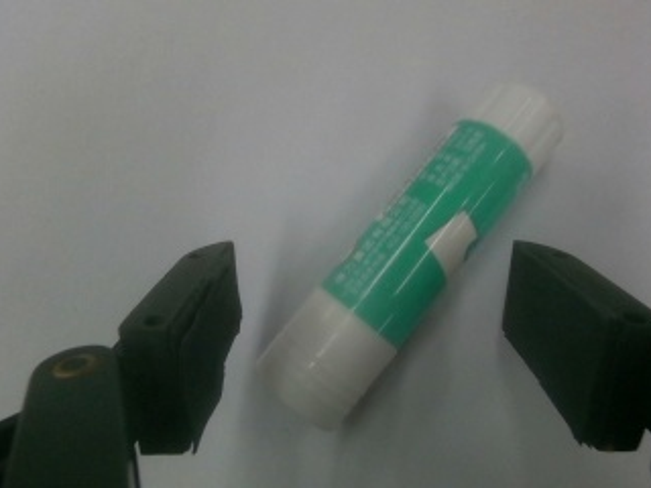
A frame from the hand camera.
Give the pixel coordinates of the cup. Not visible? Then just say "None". None
I'm trying to tell which is farther from the camera, the spot at pixel (155, 242) or the spot at pixel (357, 314). the spot at pixel (155, 242)
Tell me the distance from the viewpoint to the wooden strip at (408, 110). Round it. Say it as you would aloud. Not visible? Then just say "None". None
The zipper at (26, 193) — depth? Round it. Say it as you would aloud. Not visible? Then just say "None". None
Where in the image can you see a glue stick? Not visible? Then just say "None". (413, 263)
Depth estimate for the spot at pixel (279, 66), please. Round it. Say it as you would aloud. fourteen centimetres
